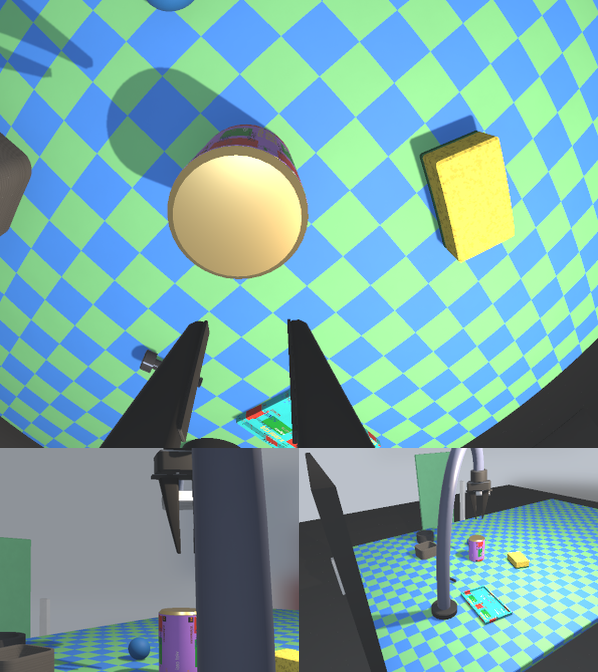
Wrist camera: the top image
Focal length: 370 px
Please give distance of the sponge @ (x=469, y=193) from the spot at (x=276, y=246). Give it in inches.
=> 6.8in
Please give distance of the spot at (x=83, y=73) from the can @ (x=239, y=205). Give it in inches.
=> 7.5in
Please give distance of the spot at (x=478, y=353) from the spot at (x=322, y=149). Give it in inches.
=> 12.1in
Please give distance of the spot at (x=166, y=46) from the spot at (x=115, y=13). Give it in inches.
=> 2.1in
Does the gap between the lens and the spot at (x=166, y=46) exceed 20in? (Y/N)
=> N
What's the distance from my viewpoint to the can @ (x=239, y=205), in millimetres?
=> 180mm
